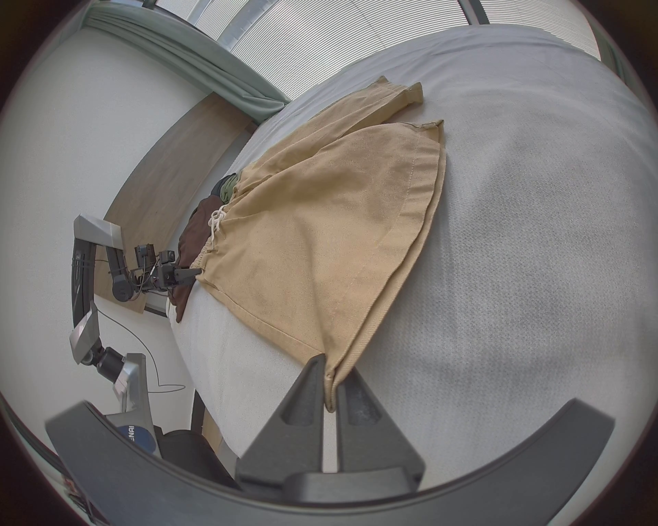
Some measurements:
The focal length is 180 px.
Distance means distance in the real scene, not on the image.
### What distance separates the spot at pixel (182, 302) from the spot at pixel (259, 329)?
The direct distance between the spot at pixel (182, 302) and the spot at pixel (259, 329) works out to 43.5 cm.

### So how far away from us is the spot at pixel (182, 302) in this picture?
From the viewpoint of this photo, the spot at pixel (182, 302) is 41.8 cm away.

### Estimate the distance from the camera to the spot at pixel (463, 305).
In camera coordinates, the spot at pixel (463, 305) has a depth of 7.9 cm.

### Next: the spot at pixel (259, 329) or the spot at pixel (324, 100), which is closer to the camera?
Between the spot at pixel (259, 329) and the spot at pixel (324, 100), the one that comes first in depth is the spot at pixel (259, 329).

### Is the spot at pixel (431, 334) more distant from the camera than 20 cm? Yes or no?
no

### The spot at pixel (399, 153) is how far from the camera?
The spot at pixel (399, 153) has a depth from the camera of 12.4 cm.

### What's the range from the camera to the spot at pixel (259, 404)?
Looking through the camera, the spot at pixel (259, 404) is about 13.5 cm away.

